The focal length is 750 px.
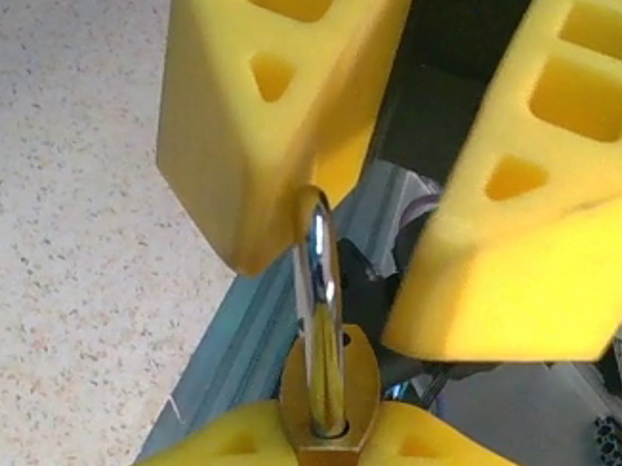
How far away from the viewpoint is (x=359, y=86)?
9.3 centimetres

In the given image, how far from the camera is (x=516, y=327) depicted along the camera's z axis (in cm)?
8.0

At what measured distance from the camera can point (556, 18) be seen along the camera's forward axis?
0.276ft

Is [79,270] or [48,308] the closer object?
[48,308]

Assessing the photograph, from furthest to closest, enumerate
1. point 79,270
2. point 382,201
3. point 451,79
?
1. point 382,201
2. point 79,270
3. point 451,79

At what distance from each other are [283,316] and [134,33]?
0.214 m

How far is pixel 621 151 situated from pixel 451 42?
2.64 inches

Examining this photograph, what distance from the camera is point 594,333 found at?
0.088 metres

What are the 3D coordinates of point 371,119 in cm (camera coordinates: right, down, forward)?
(0.9, -1.8, 11.6)

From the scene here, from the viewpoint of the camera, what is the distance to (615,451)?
755 millimetres

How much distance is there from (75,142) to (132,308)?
0.099m

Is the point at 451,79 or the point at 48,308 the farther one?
the point at 48,308

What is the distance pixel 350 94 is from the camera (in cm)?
8.9

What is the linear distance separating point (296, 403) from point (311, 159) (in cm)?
2.8

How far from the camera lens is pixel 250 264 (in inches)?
3.05

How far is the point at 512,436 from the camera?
638 millimetres

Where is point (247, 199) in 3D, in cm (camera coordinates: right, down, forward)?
(-0.6, -0.3, 7.4)

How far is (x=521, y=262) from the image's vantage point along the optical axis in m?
0.072

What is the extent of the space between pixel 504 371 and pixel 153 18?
434 mm

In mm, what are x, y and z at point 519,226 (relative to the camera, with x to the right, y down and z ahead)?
(20, -1, 69)

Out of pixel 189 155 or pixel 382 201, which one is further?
pixel 382 201

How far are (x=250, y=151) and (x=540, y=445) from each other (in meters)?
0.664

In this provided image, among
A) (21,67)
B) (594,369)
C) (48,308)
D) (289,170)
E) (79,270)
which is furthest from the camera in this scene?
(594,369)
